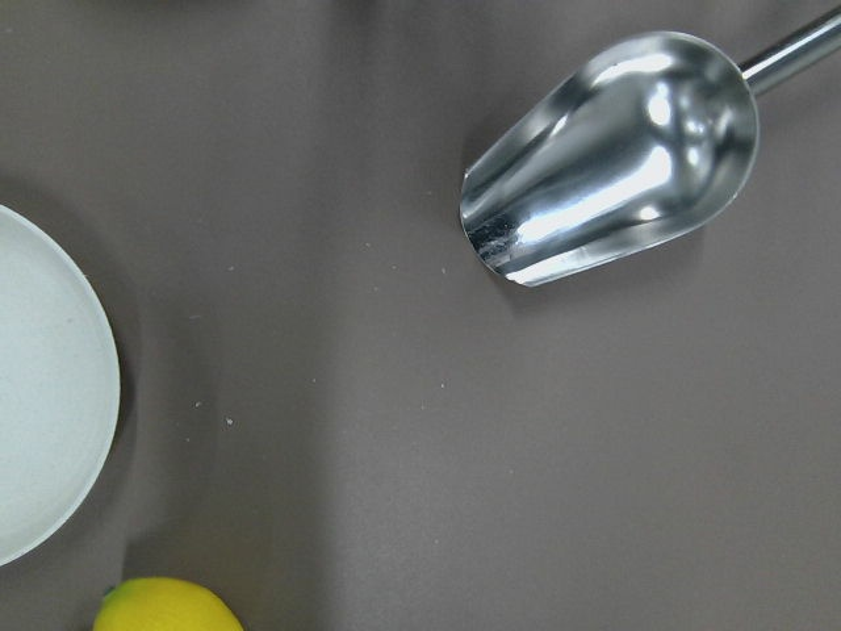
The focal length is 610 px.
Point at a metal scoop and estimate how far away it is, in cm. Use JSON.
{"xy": [613, 158], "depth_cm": 31.0}
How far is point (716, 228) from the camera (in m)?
0.34
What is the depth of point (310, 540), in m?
0.34
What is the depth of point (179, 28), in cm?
32.5
